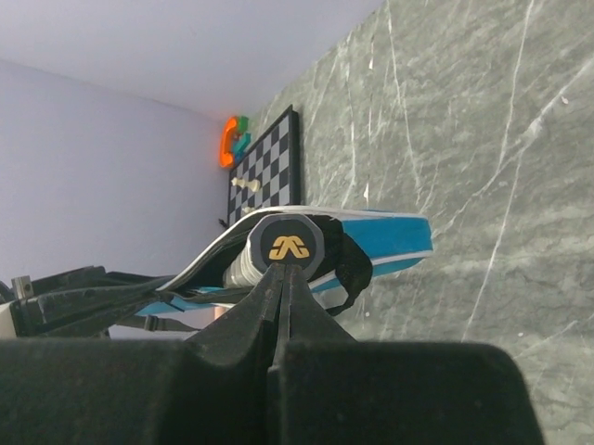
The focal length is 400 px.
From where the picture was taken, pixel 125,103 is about 93.9cm away.
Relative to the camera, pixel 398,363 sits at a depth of 3.2cm.
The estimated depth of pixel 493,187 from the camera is 38.2cm.
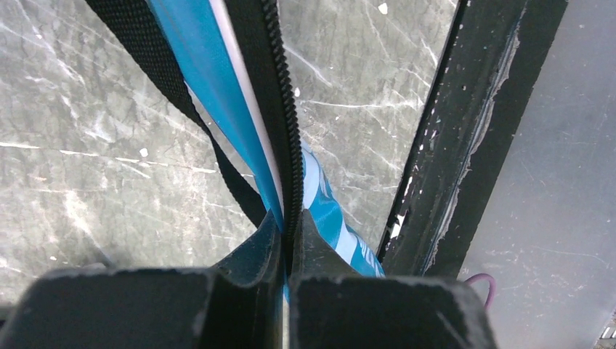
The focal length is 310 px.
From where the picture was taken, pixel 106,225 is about 27.9cm away.
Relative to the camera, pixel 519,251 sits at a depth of 42.9cm.
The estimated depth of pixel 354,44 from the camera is 28.2cm.
